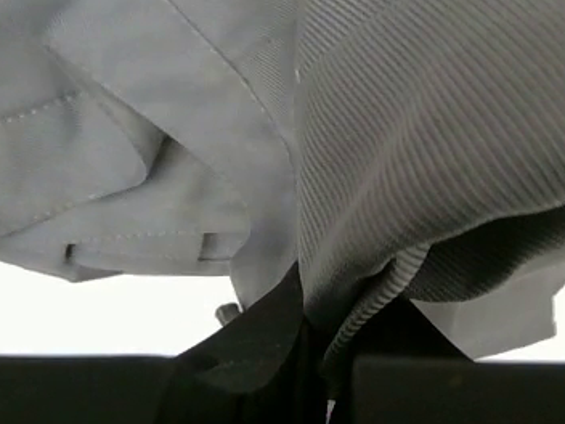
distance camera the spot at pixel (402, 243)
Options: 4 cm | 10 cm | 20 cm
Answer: 10 cm
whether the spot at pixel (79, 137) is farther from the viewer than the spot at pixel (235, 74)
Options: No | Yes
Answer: Yes
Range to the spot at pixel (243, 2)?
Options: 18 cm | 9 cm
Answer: 18 cm
